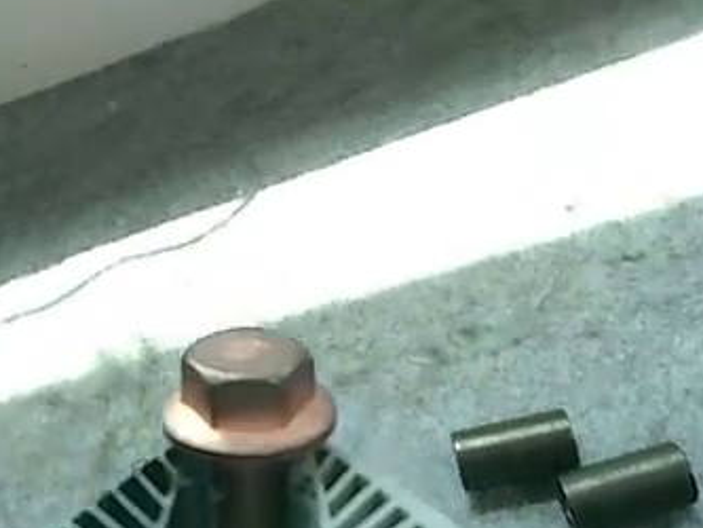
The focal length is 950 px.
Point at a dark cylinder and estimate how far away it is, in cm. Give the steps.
Position in the image: (623, 493)
Edge pixels: (564, 509), (690, 472)
Size in the image = √((690 − 564)² + (509 − 472)²) = 131 px
Actual size ≈ 3.5 cm
Depth = focal length × actual size ÷ size in the image = 950 × 3.5 ÷ 131 = 25.4 cm
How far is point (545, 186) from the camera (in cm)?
34.7
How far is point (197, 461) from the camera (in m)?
0.11
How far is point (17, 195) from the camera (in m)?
0.43
